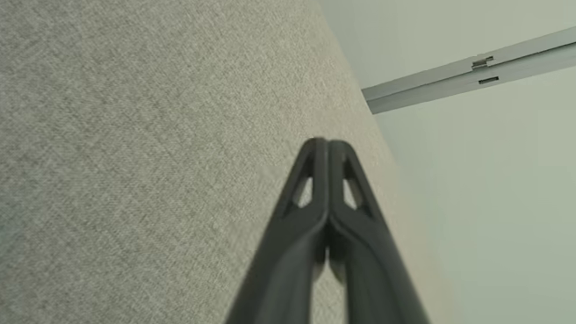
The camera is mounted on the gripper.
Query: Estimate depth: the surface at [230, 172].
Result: 202 mm
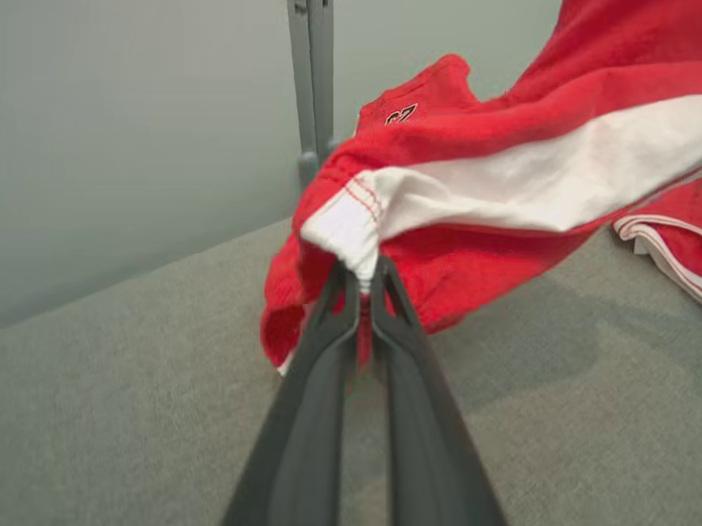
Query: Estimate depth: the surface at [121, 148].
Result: 460 mm
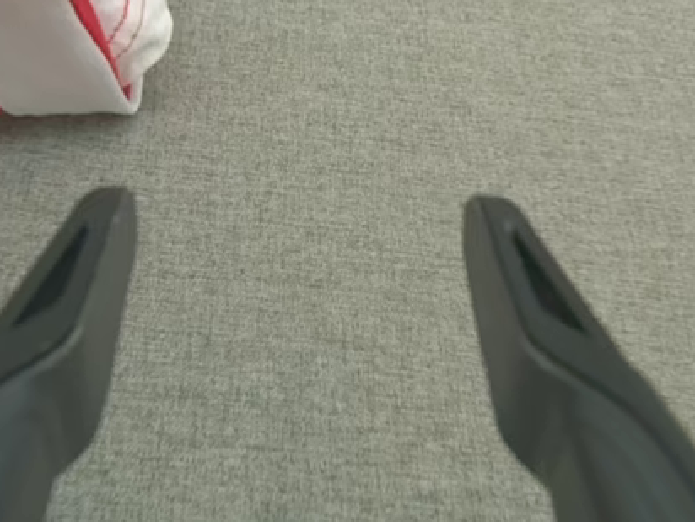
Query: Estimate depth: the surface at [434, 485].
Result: 194 mm
